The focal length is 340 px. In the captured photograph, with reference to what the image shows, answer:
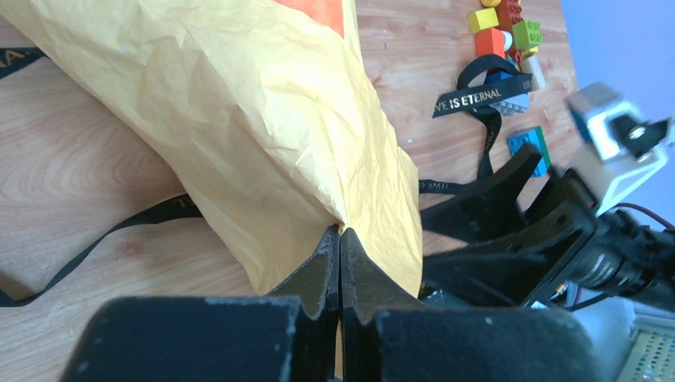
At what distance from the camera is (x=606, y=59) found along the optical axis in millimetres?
630

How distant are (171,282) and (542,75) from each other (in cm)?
55.4

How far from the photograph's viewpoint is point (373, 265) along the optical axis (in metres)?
0.101

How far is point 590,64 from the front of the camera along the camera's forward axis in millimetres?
650

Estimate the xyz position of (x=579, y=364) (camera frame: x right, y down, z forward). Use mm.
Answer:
(21, 15, 31)

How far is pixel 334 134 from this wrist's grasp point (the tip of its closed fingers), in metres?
0.044

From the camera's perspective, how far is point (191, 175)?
17.4 centimetres

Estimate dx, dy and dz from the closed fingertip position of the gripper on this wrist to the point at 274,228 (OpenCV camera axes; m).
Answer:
(-0.032, -0.001, 0.016)

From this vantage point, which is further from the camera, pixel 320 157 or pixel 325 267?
pixel 320 157

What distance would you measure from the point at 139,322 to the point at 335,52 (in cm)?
16.7

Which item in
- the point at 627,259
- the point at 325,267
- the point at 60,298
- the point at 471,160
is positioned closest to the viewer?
the point at 325,267

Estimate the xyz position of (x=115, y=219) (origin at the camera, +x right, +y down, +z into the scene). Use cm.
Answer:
(-14.5, 1.6, 21.6)

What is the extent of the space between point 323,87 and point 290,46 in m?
0.024

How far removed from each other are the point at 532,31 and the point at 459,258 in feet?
1.253

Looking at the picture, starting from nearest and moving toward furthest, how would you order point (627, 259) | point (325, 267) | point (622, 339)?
point (325, 267) < point (627, 259) < point (622, 339)

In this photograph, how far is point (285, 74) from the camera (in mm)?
148

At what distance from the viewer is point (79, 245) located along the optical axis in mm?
205

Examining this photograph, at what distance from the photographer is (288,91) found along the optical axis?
145 millimetres

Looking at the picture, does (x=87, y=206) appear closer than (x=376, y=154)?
No

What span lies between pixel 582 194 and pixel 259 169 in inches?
8.07

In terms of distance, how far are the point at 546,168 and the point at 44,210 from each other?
1.761 ft

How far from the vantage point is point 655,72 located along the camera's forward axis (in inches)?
23.04

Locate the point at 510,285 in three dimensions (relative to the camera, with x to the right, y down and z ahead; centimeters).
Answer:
(11.3, 6.2, 23.2)

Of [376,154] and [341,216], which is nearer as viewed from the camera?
[341,216]

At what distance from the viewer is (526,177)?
0.894 ft

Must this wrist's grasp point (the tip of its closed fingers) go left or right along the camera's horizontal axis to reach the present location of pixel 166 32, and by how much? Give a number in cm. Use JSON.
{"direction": "left", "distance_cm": 7.4}

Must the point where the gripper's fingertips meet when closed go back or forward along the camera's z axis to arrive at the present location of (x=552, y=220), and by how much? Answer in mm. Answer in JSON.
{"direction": "forward", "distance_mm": 61}
